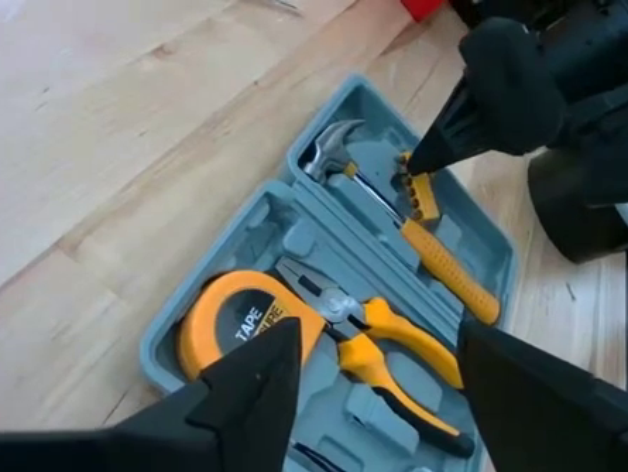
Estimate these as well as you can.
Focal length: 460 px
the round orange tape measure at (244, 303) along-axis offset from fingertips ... 9.2 centimetres
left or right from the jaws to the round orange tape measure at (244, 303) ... left
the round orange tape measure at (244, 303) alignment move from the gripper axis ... left by 5.7 centimetres / down by 3.4 centimetres
